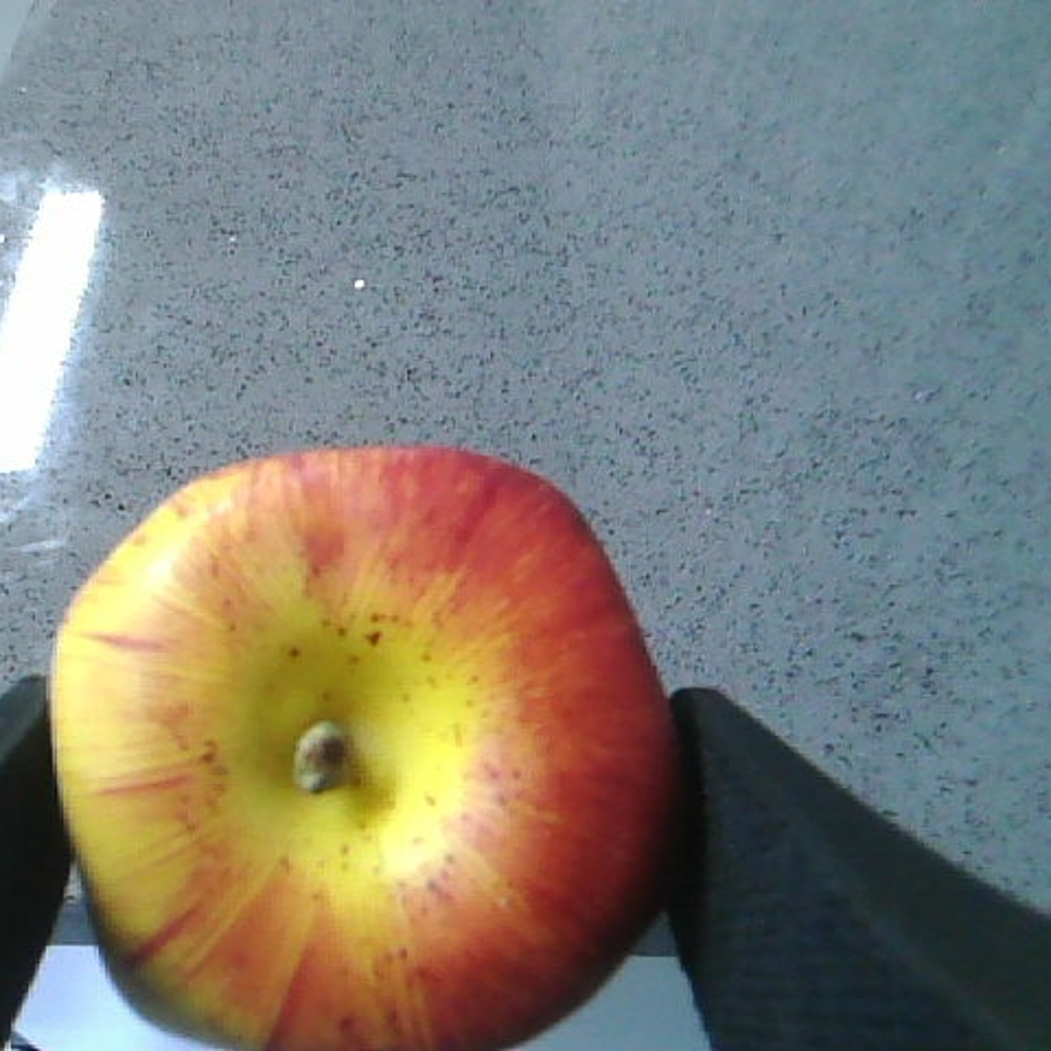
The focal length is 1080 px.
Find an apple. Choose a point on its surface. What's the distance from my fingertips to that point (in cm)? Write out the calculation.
Where the fingertips would meet: pixel (375, 763), depth ~ 12.0 cm
Apple: pixel (366, 738), depth ~ 10.4 cm
Forward = object depth - fingertip depth = 10.4 - 12.0 = -1.6 cm
Right of the fingertips ~ -0.1 cm
Down from the fingertips ~ -0.6 cm
Total distance = sqrt(forward**2 + right**2 + down**2) = sqrt((-1.6)**2 + (-0.1)**2 + (-0.6)**2) = 1.7 cm
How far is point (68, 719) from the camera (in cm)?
10.5
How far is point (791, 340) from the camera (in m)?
0.419
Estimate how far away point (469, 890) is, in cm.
9.8
